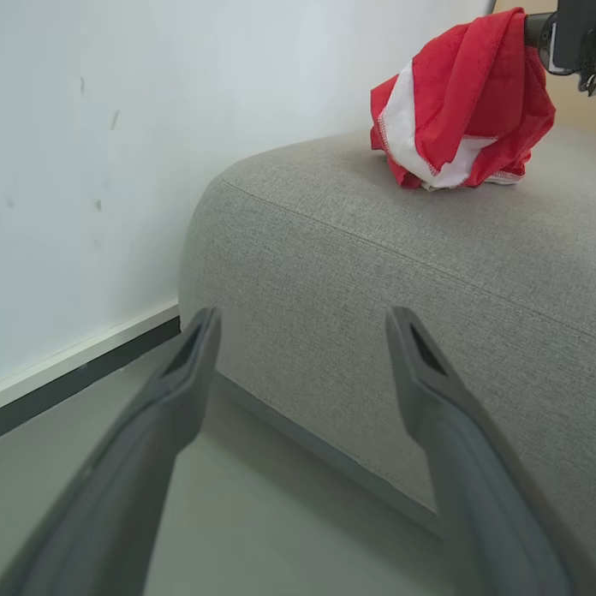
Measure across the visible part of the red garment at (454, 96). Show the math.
Real span ≈ 12.7 cm
Edges: (439, 35), (478, 185)
Span in pixels = √((478 - 439)² + (185 - 35)²) = 155 px
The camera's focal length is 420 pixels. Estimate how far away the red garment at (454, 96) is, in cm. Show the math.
Distance from the camera = focal length × real span / span in pixels = 420 × 12.7 / 155 = 34.4 cm
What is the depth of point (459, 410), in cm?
8.3
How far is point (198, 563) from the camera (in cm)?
41.1
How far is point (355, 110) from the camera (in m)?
0.850
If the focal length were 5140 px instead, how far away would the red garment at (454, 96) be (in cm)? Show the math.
Distance from the camera = focal length × real span / span in pixels = 5140 × 12.7 / 155 = 421.1 cm
